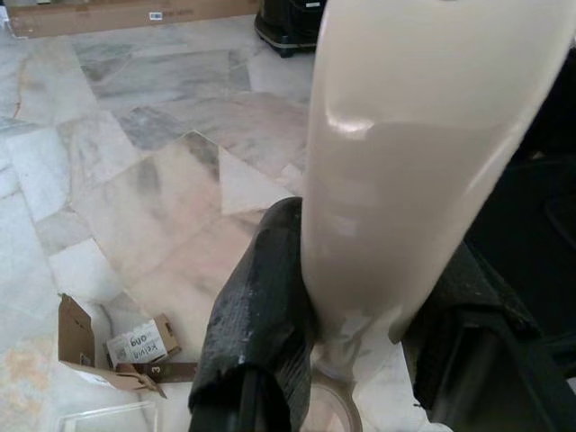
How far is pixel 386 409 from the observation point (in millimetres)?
701

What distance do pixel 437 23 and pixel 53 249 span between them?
994 millimetres

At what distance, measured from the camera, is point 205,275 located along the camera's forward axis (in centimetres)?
84.1

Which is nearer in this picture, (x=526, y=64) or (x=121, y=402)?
(x=526, y=64)

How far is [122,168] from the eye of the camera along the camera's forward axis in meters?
1.017

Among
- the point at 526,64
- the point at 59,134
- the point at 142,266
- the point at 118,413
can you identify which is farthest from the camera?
the point at 59,134

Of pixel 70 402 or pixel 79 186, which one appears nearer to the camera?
pixel 70 402

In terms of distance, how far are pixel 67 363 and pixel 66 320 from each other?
8.0 cm

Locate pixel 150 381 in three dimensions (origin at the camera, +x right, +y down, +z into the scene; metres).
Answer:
(-0.225, 0.279, 0.599)

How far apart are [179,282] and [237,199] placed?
265 millimetres

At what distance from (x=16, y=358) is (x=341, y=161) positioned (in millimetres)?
887

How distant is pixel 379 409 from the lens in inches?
27.55

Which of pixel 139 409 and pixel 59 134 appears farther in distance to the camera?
pixel 59 134

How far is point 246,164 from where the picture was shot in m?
1.048

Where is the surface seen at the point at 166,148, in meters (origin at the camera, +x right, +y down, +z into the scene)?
(-0.354, -0.186, 1.071)

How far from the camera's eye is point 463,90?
6.7 cm

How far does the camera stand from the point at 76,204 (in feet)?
3.079

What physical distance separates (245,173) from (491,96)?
3.206 ft

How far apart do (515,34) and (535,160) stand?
3.071 feet

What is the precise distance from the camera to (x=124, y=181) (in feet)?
3.251

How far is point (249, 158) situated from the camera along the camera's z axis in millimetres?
1061

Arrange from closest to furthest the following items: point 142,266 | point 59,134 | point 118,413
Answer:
point 118,413 → point 142,266 → point 59,134

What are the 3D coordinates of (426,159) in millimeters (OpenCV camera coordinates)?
(28, -11, 75)
